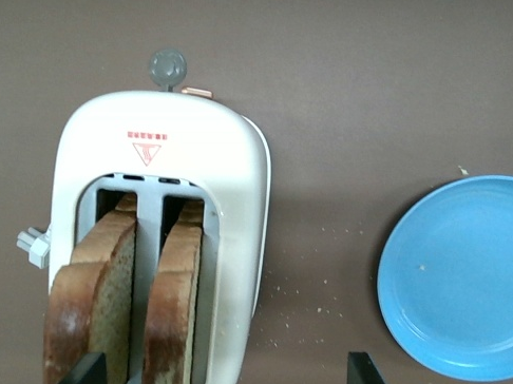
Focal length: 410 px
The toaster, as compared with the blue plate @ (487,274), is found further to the left in the image.
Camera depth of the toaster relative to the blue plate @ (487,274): closer.
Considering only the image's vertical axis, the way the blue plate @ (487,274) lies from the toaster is down.
